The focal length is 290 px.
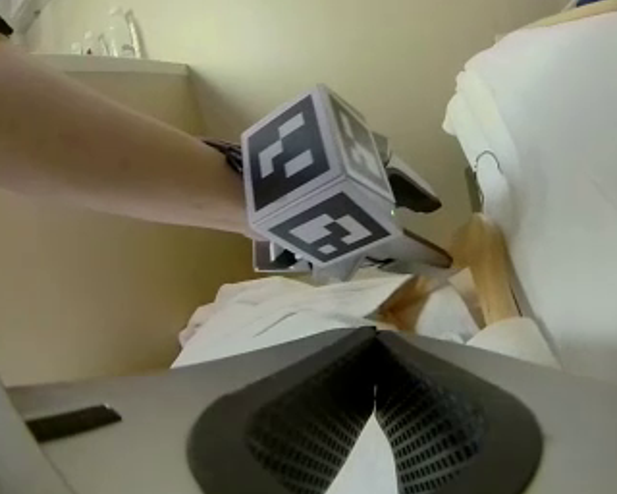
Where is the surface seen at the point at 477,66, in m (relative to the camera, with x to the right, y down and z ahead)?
(0.185, -0.200, 0.248)

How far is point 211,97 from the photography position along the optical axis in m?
0.588

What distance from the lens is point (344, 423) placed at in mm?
100

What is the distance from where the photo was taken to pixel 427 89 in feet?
1.455

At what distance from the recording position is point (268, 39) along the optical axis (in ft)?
1.613

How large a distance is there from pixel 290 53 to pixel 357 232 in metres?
0.496

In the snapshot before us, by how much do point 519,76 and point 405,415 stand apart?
27.2cm

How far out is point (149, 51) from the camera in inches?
23.04

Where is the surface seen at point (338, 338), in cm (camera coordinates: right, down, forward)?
(1.0, 3.3, 10.7)

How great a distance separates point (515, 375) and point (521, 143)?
0.199 meters

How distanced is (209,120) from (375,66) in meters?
0.382

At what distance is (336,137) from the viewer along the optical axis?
0.431ft

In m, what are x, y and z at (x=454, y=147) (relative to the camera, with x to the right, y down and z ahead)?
(0.271, -0.181, 0.477)

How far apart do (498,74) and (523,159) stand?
10.5 cm

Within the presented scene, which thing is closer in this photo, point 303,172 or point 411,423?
point 411,423

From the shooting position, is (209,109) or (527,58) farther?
(209,109)

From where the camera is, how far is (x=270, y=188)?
0.151 metres

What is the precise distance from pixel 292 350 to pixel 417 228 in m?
0.537

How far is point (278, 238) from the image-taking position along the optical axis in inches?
6.52

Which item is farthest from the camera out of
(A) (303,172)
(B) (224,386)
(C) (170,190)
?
(C) (170,190)

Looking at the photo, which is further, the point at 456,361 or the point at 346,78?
the point at 346,78

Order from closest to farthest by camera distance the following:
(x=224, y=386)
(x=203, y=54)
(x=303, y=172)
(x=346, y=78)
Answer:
(x=224, y=386) < (x=303, y=172) < (x=346, y=78) < (x=203, y=54)

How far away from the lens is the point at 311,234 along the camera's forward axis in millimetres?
162
